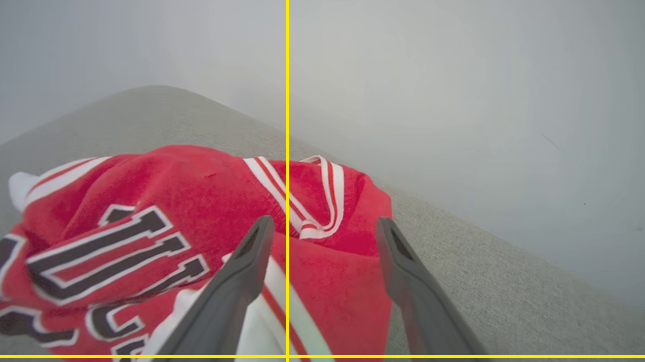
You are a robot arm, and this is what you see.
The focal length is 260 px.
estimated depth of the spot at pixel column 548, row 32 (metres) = 0.23
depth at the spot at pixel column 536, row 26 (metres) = 0.23
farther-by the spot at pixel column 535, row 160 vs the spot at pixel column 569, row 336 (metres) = 0.11
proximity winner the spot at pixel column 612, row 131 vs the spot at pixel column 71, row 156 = spot at pixel column 612, row 131
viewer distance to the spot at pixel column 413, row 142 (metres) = 0.38
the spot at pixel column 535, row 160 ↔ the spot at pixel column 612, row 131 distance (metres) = 0.07
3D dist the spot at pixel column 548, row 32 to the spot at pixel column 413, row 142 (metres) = 0.18
